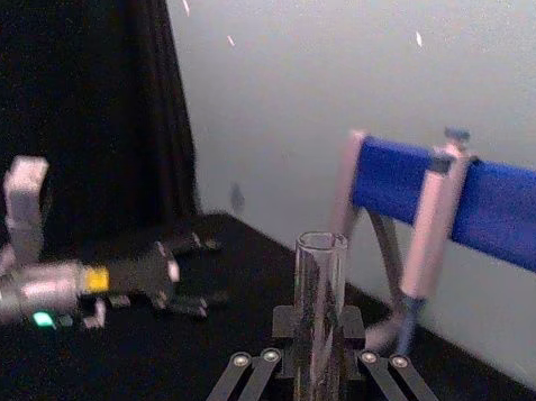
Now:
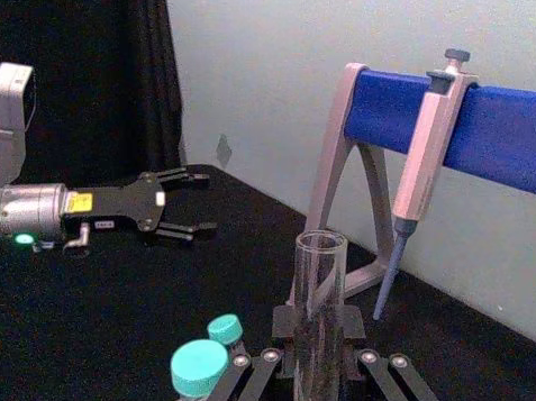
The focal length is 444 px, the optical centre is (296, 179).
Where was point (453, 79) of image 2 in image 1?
[453, 160]
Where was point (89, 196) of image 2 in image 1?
[105, 273]
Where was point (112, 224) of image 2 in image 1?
[128, 300]
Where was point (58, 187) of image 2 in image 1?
[75, 264]
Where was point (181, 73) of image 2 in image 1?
[193, 124]
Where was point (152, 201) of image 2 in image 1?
[166, 276]
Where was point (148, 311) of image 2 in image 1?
[166, 381]
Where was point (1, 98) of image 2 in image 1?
[19, 196]
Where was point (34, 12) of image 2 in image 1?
[51, 77]
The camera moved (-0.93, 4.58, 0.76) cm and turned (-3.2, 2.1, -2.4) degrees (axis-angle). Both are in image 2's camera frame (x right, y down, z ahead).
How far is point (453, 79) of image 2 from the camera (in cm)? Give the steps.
In image 1: (453, 160)
Lens distortion: small
Corrected for the turn = (453, 160) rotated by (3.2, -2.1, 2.4) degrees = (437, 142)
Shift in y = 142 - 79 = 63 px
Pixels from centre = 142 - 179 = -37 px
Depth = (focal length * move down - pixels from centre * move ahead) / shift = (444 * 4.58 - (-37) * 0.76) / 63 = (2033.52 - (-28.12)) / 63 = 2061.64 / 63 = 32.7 cm
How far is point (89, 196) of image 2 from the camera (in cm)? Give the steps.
In image 1: (105, 273)
Lens distortion: small
Corrected for the turn = (105, 273) rotated by (3.2, -2.1, 2.4) degrees = (84, 240)
Shift in y = 240 - 196 = 44 px
Pixels from centre = 240 - 179 = 61 px
Depth = (focal length * move down - pixels from centre * move ahead) / shift = (444 * 4.58 - 61 * 0.76) / 44 = (2033.52 - 46.36) / 44 = 1987.16 / 44 = 45.2 cm
